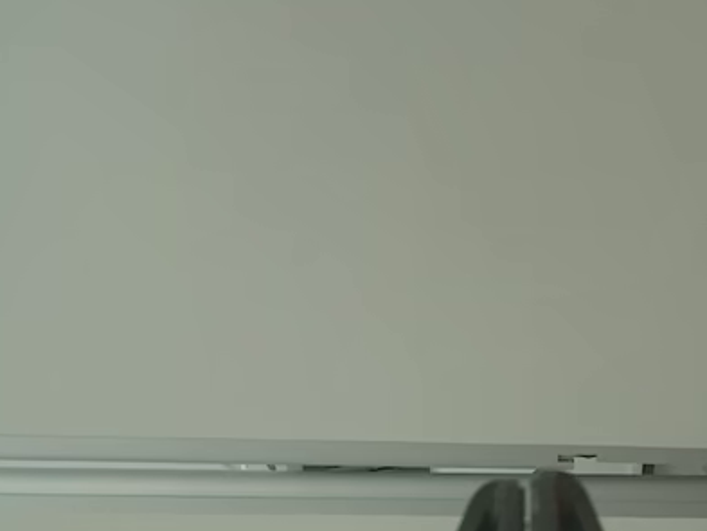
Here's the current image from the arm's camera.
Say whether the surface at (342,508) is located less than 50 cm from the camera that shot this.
No.
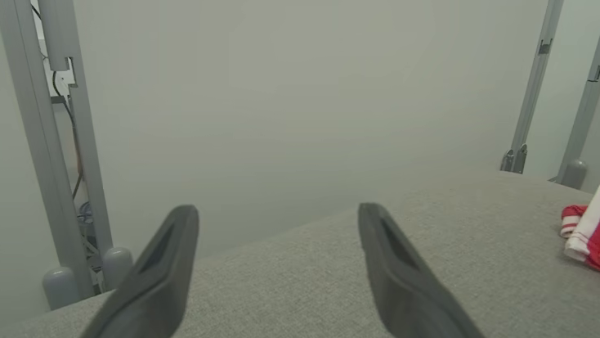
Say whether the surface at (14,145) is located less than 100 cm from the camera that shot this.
Yes.
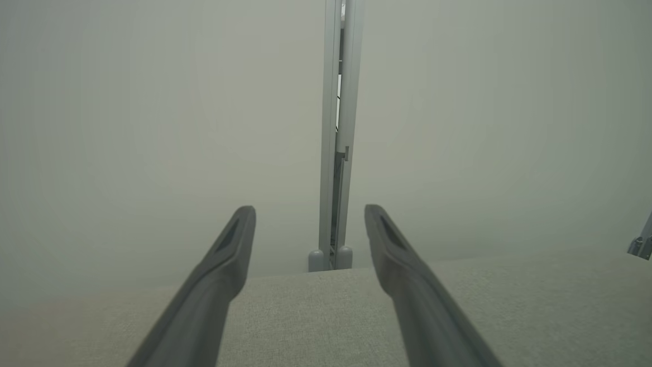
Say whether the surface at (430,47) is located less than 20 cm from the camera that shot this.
No.
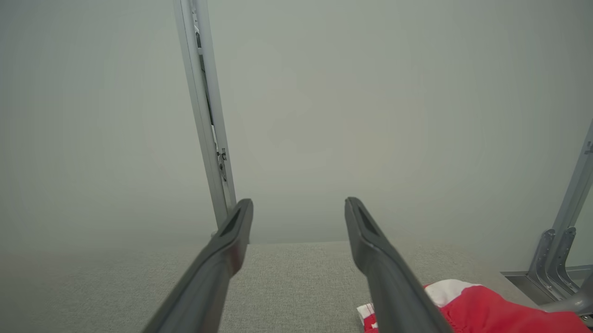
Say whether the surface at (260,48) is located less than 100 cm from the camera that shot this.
Yes.
